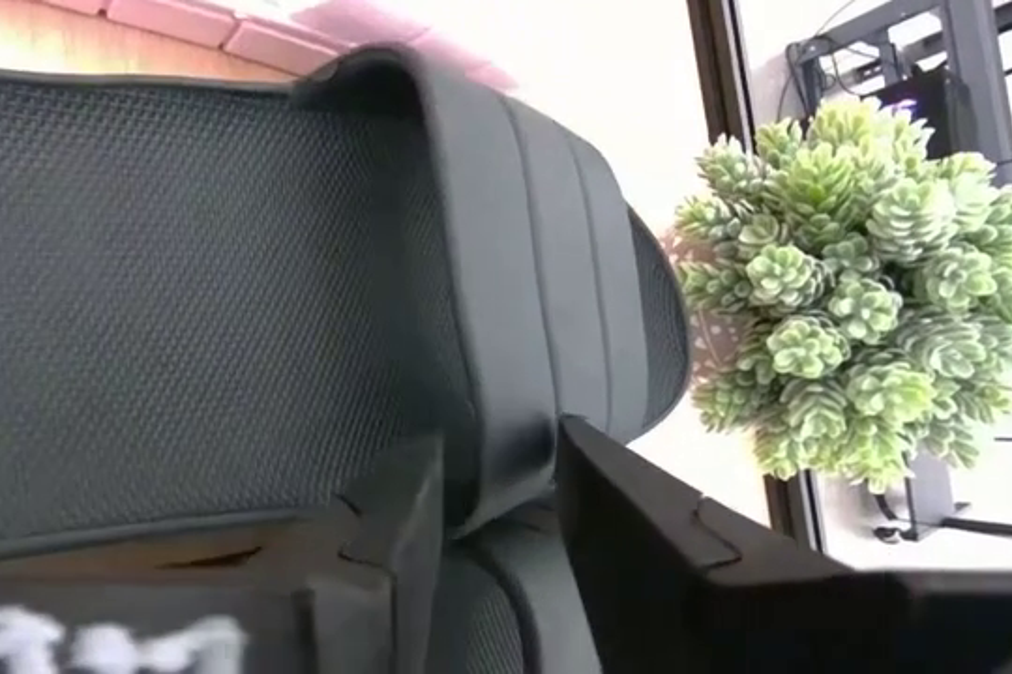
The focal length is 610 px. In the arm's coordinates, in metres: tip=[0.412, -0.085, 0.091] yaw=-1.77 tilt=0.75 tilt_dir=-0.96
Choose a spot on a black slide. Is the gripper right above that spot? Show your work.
Black slide: pixel (173, 298)
Where the gripper would land: (495, 442)
Offset right in the image: about -0.052 m
Offset up in the image: about 0.024 m
Image right, in the arm's axes = (cos(yaw), sin(yaw)) = (cos(-1.77), sin(-1.77)) = (-0.198, -0.980)
Image up, in the arm's axes = (-sin(yaw), cos(yaw)) = (0.980, -0.198)
Move = offset right * image right + offset up * image up = -0.052 * (-0.198, -0.980) + 0.024 * (0.980, -0.198) = (0.034, 0.046) m
New position = tip + move = (0.412, -0.085) + (0.034, 0.046) = (0.446, -0.039) m
Distance to move = sqrt(0.034^2 + 0.046^2) = 0.057 m
Lined up (within 0.02 m)? 0.057 >= 0.02, so no
